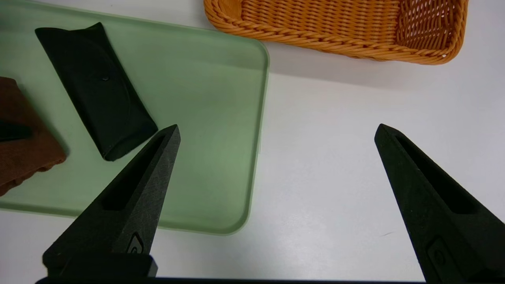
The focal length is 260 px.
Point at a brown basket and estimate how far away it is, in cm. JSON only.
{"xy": [409, 30], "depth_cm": 35.2}
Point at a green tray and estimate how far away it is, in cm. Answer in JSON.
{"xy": [197, 69], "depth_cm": 35.6}
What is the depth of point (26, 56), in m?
0.340
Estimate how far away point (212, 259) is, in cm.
34.3
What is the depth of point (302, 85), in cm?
36.6
